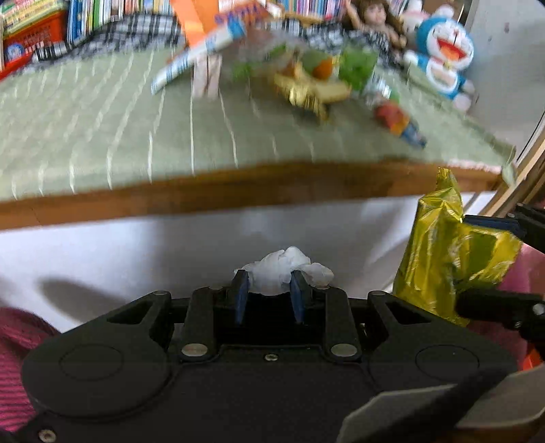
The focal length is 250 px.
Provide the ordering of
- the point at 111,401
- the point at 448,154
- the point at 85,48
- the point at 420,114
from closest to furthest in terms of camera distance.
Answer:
the point at 111,401 → the point at 448,154 → the point at 420,114 → the point at 85,48

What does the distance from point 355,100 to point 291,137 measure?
16.6 cm

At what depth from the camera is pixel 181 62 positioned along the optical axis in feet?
0.709

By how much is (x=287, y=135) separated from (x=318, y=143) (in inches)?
1.01

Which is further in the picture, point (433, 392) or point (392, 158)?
point (392, 158)

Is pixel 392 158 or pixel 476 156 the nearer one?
pixel 392 158

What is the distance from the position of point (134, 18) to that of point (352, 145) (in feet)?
2.161

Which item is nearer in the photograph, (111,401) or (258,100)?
(111,401)

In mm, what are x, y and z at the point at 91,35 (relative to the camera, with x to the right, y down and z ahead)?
(-465, -463, 404)

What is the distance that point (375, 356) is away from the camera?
0.176 feet

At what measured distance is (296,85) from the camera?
0.686ft

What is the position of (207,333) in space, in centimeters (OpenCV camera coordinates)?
(-1.8, 3.4, 6.6)

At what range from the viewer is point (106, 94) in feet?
0.702

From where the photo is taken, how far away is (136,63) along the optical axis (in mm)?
277

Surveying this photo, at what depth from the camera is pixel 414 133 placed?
232 millimetres

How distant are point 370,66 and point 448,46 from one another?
43.0 centimetres

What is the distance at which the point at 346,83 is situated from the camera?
0.251m

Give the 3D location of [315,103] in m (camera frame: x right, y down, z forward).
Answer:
(0.040, -0.100, 0.211)

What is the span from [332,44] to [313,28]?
85 mm

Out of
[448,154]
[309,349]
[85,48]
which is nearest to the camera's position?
[309,349]

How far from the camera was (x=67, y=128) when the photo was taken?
16.4 cm

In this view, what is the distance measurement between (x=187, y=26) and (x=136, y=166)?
0.202 m

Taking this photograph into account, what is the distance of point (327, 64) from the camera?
302 millimetres
